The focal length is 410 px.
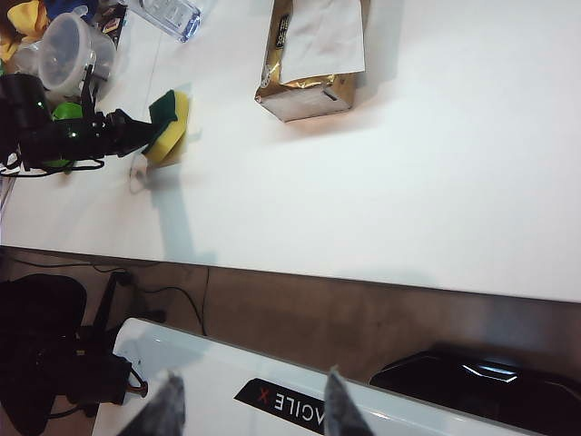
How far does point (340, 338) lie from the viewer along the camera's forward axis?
1298mm

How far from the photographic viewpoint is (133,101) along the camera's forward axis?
0.783 metres

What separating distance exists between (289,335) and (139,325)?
35.55 inches

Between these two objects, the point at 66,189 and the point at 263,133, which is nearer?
the point at 263,133

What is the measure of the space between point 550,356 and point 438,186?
0.820m

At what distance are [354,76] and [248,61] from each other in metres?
0.207

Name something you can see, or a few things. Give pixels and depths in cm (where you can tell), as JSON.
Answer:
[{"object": "clear plastic container", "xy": [68, 50]}, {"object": "sponge", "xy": [170, 127], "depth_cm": 62.5}]

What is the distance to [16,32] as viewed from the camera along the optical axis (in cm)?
115.1

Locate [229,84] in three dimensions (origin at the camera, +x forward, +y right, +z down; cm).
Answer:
(59.1, -9.5, -18.8)

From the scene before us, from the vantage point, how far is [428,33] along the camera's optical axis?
394mm

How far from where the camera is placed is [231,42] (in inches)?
24.13

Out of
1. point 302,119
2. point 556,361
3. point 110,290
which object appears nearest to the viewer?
point 302,119

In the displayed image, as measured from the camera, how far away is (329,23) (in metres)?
0.403

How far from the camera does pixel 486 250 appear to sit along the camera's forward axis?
12.34 inches

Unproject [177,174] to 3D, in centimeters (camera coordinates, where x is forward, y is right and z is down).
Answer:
(62.2, -17.8, -6.3)

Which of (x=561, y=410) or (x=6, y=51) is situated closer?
(x=561, y=410)

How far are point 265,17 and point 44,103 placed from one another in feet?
1.063

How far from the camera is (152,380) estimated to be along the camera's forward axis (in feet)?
1.758
